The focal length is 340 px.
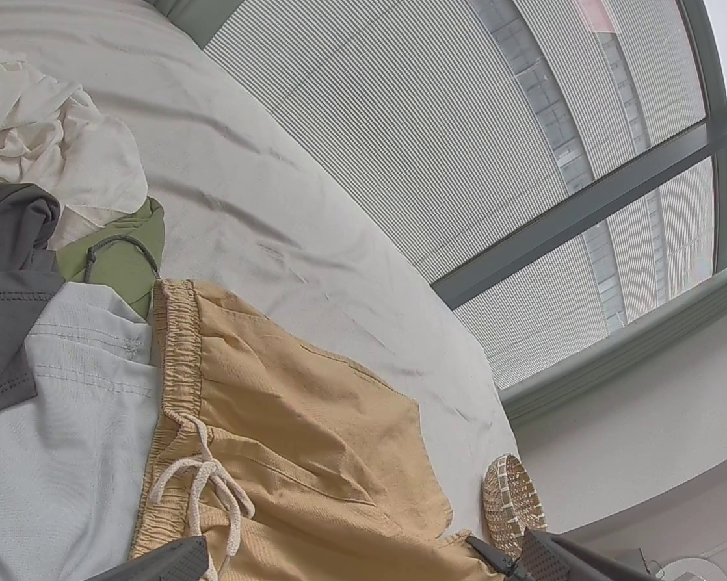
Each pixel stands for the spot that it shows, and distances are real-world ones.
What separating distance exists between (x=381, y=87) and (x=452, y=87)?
0.821ft

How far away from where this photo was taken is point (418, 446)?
0.518 metres

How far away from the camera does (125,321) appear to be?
8.90 inches

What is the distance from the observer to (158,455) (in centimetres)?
19.3

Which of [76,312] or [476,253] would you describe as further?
[476,253]

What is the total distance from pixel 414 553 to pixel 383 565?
3.5cm

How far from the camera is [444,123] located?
120.8 cm

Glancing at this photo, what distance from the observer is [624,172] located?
128.5 cm

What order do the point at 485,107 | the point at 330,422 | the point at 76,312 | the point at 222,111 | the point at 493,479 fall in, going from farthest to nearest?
the point at 485,107
the point at 222,111
the point at 493,479
the point at 330,422
the point at 76,312

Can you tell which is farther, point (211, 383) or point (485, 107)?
point (485, 107)

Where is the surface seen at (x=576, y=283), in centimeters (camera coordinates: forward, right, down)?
(155.5, 106.6, -7.9)

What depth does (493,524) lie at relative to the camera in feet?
1.732

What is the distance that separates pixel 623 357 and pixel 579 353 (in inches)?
11.90

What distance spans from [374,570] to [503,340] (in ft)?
5.491

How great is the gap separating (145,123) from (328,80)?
82.8 centimetres

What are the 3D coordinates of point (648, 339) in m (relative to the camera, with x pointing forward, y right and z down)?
(1.609, 1.667, 0.197)

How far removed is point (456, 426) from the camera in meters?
0.727

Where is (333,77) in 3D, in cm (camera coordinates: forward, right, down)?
(108.3, -9.5, -72.5)

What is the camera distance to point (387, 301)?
81.5 centimetres

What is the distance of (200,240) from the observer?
387 mm

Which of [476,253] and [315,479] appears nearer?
[315,479]

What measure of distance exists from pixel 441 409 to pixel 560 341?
1.441 meters

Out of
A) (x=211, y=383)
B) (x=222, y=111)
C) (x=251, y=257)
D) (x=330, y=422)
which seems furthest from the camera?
(x=222, y=111)
